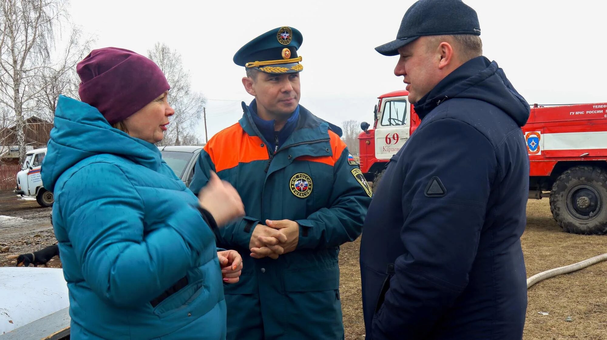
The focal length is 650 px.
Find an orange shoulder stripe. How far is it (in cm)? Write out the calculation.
Position in the image: (235, 148)
Opposite edges: (204, 149), (266, 146)
Apparent size = √((266 − 204)² + (149 − 146)²) = 62 px
Real size ≈ 20.7 cm
Distance = focal length × real size / apparent size = 650 × 20.7 / 62 = 217.0 cm
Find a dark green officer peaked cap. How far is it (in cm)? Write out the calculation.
Position in the image: (272, 51)
Opposite edges: (233, 59), (300, 45)
Apparent size = √((300 − 233)² + (59 − 45)²) = 68 px
Real size ≈ 23.6 cm
Distance = focal length × real size / apparent size = 650 × 23.6 / 68 = 225.6 cm
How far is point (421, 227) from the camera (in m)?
1.577
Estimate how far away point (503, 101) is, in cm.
166.2
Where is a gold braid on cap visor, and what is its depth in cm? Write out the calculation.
Position in the image: (272, 62)
Opposite edges: (244, 65), (301, 58)
Apparent size = √((301 − 244)² + (65 − 58)²) = 57 px
Real size ≈ 19.6 cm
Distance = focal length × real size / apparent size = 650 × 19.6 / 57 = 223.5 cm
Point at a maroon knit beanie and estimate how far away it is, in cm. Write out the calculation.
Position in the image: (119, 82)
Opposite edges: (78, 75), (169, 87)
Apparent size = √((169 − 78)² + (87 − 75)²) = 92 px
Real size ≈ 23.3 cm
Distance = focal length × real size / apparent size = 650 × 23.3 / 92 = 164.6 cm
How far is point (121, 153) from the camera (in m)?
1.580
